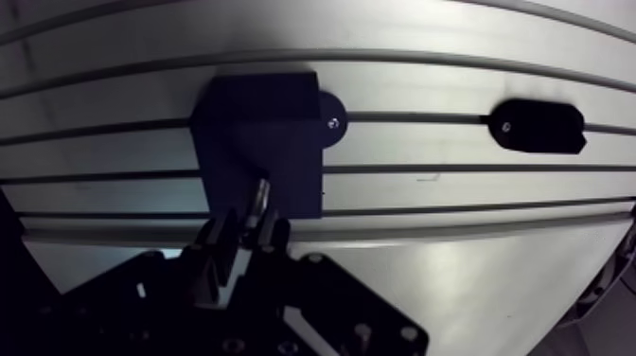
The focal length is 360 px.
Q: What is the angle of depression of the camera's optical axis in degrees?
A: Around 52°
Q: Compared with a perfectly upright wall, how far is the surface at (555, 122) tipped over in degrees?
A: Around 31°
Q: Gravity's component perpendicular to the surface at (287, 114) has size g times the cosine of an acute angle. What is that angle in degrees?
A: Around 87°
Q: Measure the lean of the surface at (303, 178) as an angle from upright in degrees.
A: Around 88°
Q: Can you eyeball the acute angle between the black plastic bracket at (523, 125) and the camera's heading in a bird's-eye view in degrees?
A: Around 87°
